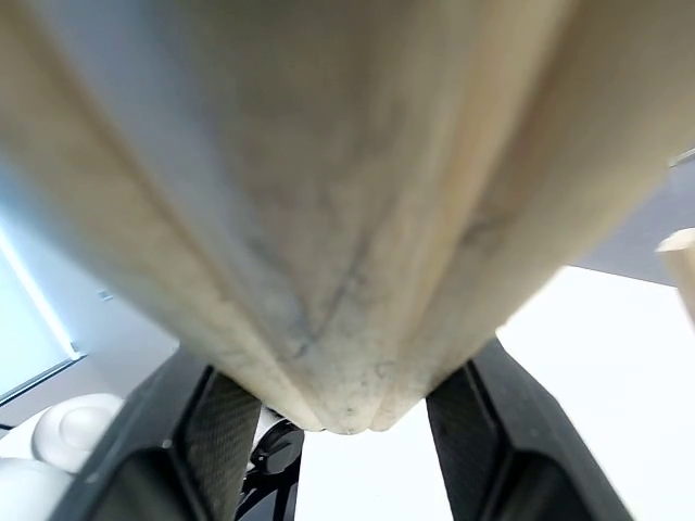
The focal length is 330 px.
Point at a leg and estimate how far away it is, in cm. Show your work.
Location: (327, 197)
Edges: (58, 217), (621, 217)
Span in the image = 621 - 58 = 563 px
Physical span: about 7.3 cm
Distance = focal length * physical span / span in the image = 330 * 7.3 / 563 = 4.3 cm
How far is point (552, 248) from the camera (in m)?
0.047
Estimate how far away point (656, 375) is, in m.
0.403
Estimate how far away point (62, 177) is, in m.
0.038
